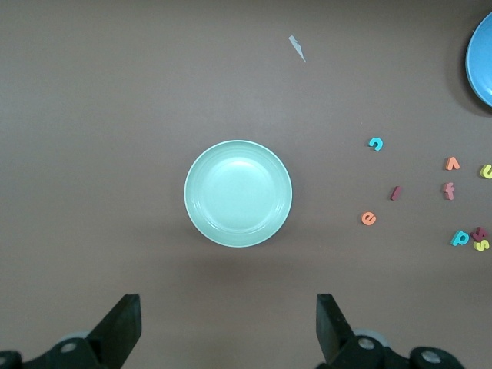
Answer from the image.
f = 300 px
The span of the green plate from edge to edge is 19.8cm.
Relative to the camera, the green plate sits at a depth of 56.2cm.
